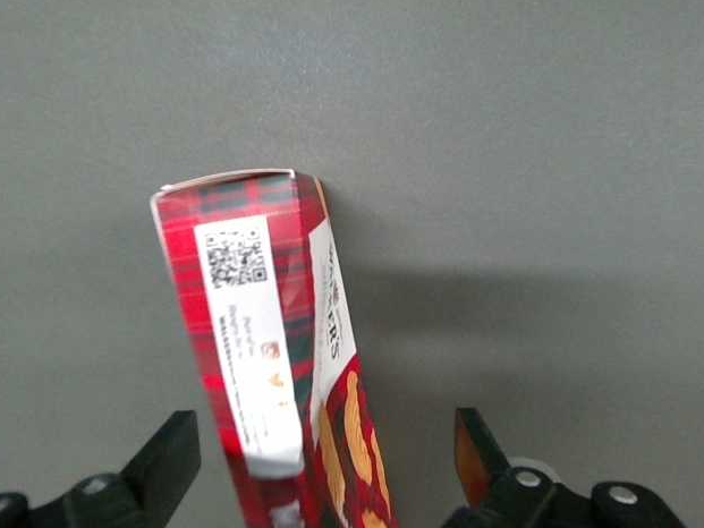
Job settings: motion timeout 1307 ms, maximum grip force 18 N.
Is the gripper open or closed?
Open
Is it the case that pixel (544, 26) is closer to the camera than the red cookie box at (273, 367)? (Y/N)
N
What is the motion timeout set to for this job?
1307 ms
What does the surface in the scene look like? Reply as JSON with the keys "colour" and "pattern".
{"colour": "grey", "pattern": "plain"}
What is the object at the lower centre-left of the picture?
A red tartan box
